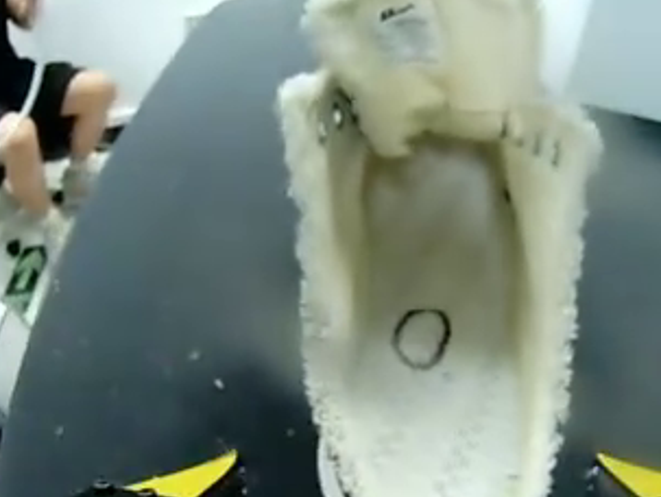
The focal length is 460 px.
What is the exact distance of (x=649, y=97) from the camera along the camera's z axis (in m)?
0.343

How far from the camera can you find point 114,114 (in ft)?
5.598

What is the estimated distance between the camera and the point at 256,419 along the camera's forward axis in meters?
0.165

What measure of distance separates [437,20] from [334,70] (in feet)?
0.169

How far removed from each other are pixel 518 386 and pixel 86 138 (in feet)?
4.893

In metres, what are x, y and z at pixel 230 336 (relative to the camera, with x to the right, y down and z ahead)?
(-0.044, 0.036, 0.193)

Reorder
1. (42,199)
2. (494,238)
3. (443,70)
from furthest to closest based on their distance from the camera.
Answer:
1. (42,199)
2. (494,238)
3. (443,70)

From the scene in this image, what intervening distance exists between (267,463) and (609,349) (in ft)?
0.515

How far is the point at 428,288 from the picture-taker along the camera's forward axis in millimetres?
194

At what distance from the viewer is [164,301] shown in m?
0.208

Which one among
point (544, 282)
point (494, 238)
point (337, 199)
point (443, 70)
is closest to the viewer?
point (544, 282)

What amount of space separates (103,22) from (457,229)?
177.2 cm

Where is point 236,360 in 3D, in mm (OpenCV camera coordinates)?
(-40, 45, 184)

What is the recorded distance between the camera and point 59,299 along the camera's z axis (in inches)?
8.37

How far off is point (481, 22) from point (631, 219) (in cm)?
17.4

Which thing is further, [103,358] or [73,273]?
[73,273]

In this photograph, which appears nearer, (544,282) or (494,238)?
(544,282)

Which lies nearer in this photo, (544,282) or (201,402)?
(544,282)

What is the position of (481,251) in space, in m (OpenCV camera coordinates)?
(0.070, 0.001, 0.210)

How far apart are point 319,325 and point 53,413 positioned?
0.449 feet

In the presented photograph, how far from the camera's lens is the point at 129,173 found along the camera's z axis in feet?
0.945

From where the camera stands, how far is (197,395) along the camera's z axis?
173mm

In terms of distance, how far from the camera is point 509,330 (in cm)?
17.6
